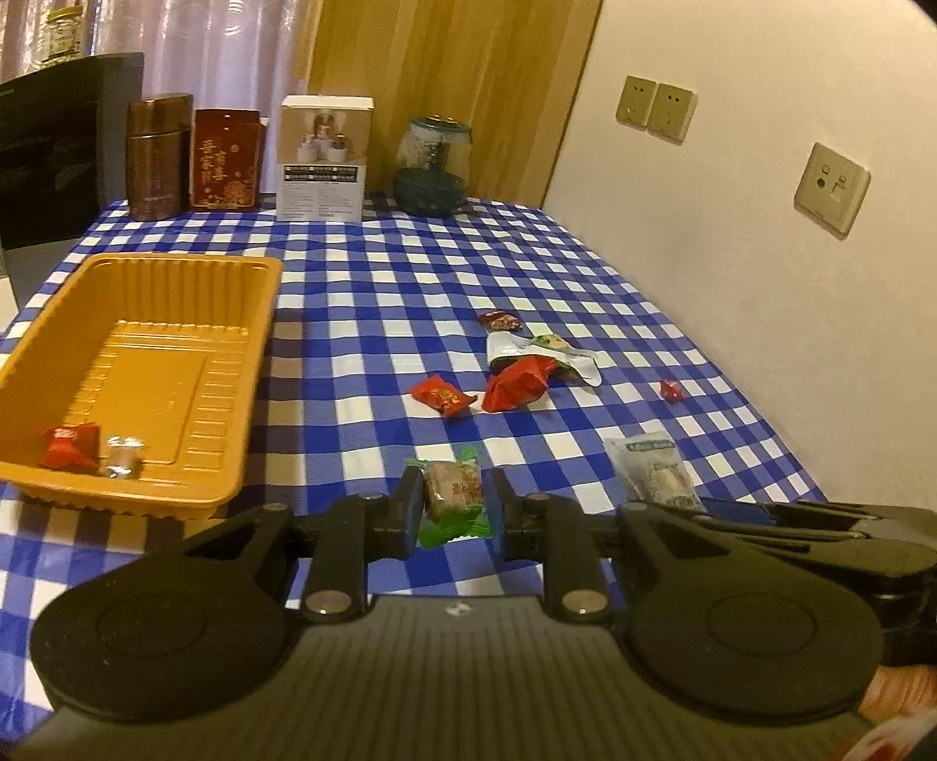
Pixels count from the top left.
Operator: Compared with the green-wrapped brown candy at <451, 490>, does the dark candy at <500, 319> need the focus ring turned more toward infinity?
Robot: Yes.
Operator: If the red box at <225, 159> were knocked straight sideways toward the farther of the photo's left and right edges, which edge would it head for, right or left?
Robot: Right.
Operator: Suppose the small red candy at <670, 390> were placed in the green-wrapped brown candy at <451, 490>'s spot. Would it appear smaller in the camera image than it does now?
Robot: No.
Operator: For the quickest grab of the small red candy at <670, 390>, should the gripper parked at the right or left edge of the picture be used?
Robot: Right.
